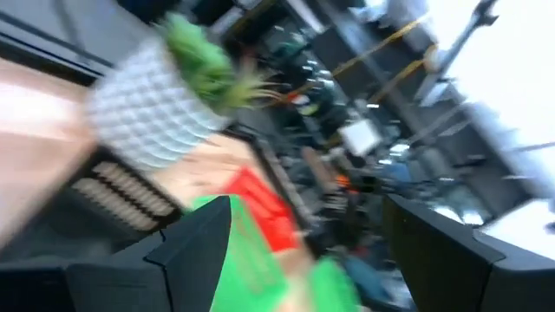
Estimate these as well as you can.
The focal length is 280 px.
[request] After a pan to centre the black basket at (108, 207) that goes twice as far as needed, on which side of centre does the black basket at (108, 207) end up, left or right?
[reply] right
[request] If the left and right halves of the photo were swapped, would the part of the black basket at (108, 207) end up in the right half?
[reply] yes
